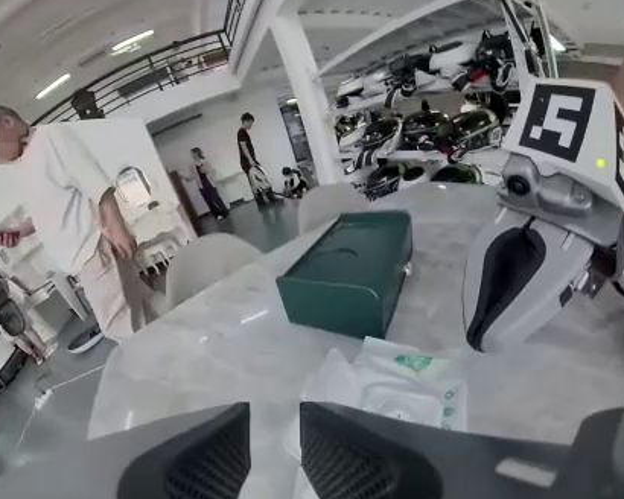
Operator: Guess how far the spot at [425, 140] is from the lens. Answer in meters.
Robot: 1.483 meters.
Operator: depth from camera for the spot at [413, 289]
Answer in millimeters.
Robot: 353 millimeters.
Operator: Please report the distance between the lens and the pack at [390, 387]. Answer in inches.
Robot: 7.2 inches.
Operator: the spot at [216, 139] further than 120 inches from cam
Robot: Yep.
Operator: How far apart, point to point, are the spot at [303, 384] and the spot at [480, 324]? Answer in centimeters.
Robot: 19.4 centimeters.
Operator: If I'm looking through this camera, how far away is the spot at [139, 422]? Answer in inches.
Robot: 8.0 inches.
